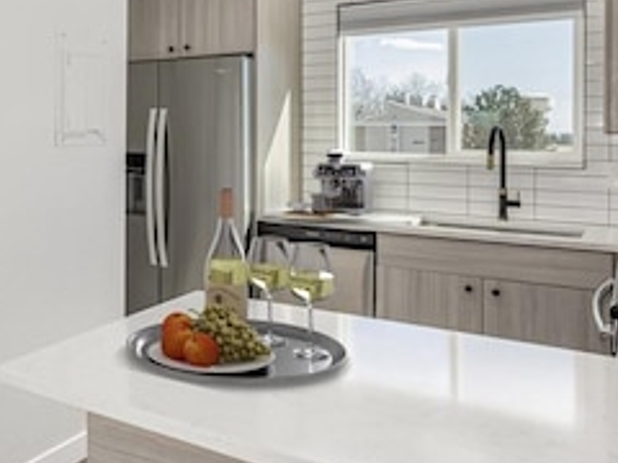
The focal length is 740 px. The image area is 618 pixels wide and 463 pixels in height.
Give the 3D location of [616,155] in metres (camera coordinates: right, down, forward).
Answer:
(1.42, -0.40, 4.10)

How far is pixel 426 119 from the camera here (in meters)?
4.44

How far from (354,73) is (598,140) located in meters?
1.29

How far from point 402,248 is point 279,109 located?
1100mm

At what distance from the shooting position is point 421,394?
1.43 m

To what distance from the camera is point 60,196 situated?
2904mm

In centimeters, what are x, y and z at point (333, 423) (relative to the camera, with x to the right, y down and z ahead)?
(2, 29, 125)

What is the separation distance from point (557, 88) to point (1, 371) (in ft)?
11.6

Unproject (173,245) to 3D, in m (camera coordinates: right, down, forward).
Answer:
(-0.75, 0.08, 4.05)

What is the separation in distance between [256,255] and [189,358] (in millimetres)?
2693

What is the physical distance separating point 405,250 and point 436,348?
215 centimetres

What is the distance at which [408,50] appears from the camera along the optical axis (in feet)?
14.5

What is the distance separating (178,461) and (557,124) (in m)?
3.18

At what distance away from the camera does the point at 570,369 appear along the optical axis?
166 cm

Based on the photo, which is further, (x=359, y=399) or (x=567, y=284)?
(x=567, y=284)

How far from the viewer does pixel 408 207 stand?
451 centimetres

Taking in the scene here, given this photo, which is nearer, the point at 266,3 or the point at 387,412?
the point at 387,412

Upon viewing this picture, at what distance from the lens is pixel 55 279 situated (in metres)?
2.90

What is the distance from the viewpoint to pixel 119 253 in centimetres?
333

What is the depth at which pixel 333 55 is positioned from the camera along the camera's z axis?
4.53 metres
